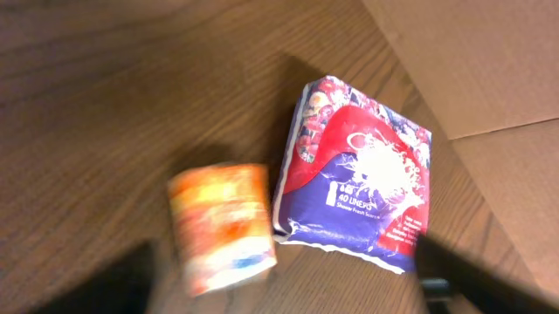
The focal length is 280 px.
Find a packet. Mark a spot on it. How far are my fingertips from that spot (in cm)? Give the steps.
Where the fingertips would meet: pixel (276, 259), depth ≈ 9.5 cm
Packet: pixel (352, 196), depth ≈ 20.0 cm
Forward = object depth - fingertip depth = 20.0 - 9.5 = 10.5 cm
Right of the fingertips ≈ 5.4 cm
Down from the fingertips ≈ -0.6 cm
Total distance = sqrt(forward^2 + right^2 + down^2) = sqrt(10.5^2 + 5.4^2 + (-0.6)^2) = 11.8 cm
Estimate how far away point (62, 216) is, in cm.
16.4
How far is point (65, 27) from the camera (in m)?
0.18
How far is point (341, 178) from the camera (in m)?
0.20
